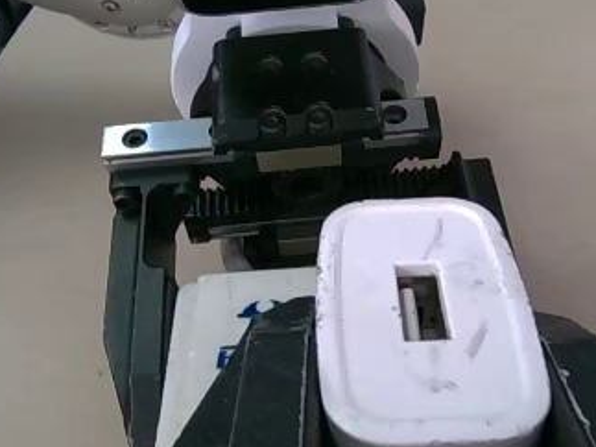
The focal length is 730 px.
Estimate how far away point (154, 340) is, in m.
0.151
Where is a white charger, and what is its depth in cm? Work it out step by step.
Position in the image: (430, 361)
Edge pixels: (331, 430), (543, 417)
Apparent size = √((543 - 331)² + (430 - 417)²) = 212 px
Real size ≈ 2.0 cm
Depth = focal length × real size / apparent size = 730 × 2.0 / 212 = 6.9 cm
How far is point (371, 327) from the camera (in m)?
0.077
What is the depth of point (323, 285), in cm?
8.4
